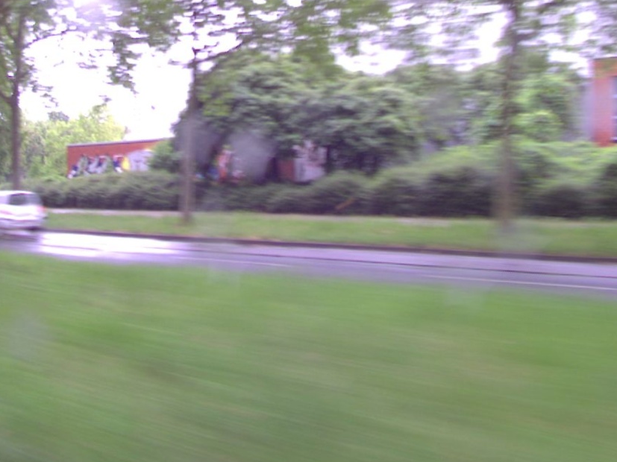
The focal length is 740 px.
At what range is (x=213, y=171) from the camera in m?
36.6

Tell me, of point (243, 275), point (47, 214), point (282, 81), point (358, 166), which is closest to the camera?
point (243, 275)

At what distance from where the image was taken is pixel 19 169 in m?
30.4

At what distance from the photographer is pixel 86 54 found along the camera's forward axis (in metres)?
32.9

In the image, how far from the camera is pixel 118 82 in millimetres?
34807

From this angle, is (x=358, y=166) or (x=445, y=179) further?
(x=358, y=166)

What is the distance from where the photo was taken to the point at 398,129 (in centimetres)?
2977

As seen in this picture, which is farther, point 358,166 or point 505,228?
point 358,166

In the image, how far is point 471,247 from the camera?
636 inches

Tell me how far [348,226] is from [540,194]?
7364mm

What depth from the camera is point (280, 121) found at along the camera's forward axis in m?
31.7

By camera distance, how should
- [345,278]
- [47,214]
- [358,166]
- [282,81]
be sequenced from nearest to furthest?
[345,278], [47,214], [358,166], [282,81]

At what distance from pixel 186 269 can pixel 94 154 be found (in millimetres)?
42817

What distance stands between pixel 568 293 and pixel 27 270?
5.13m

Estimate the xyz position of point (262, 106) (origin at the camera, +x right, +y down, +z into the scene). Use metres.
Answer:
(-2.01, -5.19, 31.58)

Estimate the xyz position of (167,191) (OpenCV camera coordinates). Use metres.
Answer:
(-6.67, -1.81, 34.52)

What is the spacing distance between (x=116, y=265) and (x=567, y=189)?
691 inches

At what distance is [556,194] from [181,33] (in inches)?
502

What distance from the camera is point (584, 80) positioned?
36.6 metres

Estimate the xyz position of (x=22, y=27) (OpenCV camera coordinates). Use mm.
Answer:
(-11812, -8130, 29188)

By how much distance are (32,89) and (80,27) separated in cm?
757

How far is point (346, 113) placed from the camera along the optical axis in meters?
29.8

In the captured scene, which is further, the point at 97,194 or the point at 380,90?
the point at 97,194
